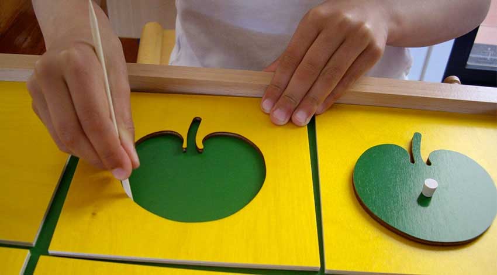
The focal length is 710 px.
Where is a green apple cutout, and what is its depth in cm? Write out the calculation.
Position in the image: (420, 211)
Opposite edges: (354, 172), (494, 213)
Apparent span = √((494 - 354)² + (213 - 172)²) = 146 px
Real span ≈ 8.0 cm
Depth = focal length × real span / apparent span = 710 × 8.0 / 146 = 38.9 cm
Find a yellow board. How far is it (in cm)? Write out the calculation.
Position in the image: (208, 240)
Opposite edges: (61, 215), (311, 186)
Apparent span = √((311 - 61)² + (215 - 186)²) = 252 px
Real span ≈ 13.2 cm
Depth = focal length × real span / apparent span = 710 × 13.2 / 252 = 37.2 cm
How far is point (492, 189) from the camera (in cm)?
39.3
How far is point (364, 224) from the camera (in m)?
0.374
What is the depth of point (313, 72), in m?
0.416
